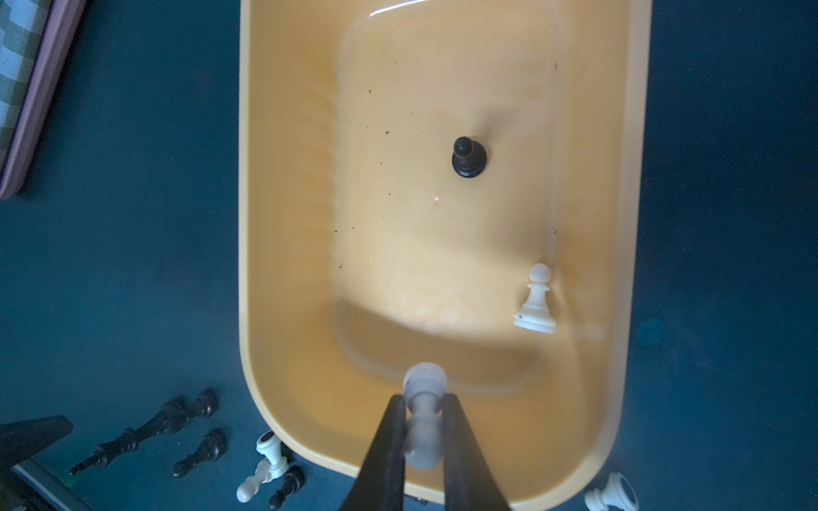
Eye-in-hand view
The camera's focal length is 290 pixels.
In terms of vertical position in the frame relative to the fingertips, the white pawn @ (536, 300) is further up.
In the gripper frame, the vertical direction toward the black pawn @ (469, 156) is up.
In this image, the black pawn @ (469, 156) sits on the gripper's right.
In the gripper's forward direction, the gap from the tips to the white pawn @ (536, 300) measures 63 mm.
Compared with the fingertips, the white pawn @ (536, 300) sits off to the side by 64 mm right.
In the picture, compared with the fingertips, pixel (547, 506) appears lower.
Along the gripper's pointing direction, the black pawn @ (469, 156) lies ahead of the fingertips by 95 mm.
